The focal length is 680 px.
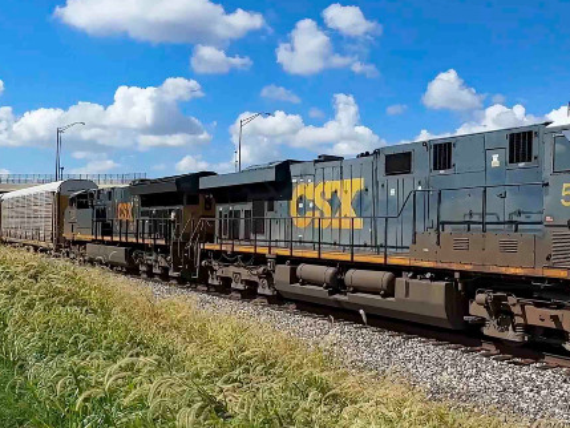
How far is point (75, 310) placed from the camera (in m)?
7.91

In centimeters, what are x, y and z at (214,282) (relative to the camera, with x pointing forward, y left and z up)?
(1789, 179, -179)

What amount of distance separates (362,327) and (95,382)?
25.6 ft

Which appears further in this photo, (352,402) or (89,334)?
(89,334)

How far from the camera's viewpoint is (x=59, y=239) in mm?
28807

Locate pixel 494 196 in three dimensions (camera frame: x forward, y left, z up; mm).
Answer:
(9923, -3111, 261)

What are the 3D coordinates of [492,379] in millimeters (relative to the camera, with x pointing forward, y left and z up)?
(7993, -2489, -1983)

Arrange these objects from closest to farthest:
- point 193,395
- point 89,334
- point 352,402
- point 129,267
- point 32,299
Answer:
point 193,395
point 352,402
point 89,334
point 32,299
point 129,267

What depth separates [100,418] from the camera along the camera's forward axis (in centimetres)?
397

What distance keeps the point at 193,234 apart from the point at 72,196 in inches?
477

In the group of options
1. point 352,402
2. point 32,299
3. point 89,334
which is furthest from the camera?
point 32,299

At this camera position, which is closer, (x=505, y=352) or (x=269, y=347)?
(x=269, y=347)

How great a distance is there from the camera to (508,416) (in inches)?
242

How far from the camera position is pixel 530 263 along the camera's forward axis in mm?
8778

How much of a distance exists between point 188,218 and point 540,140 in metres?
12.0

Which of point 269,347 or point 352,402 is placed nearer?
point 352,402

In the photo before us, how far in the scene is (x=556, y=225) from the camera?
8.58 metres

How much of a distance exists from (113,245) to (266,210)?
31.6 ft

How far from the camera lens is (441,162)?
11.1 metres

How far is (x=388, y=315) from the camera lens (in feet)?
41.0

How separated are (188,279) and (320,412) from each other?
50.0 feet

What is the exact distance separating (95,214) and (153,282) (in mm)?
8066

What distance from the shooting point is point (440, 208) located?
1094cm
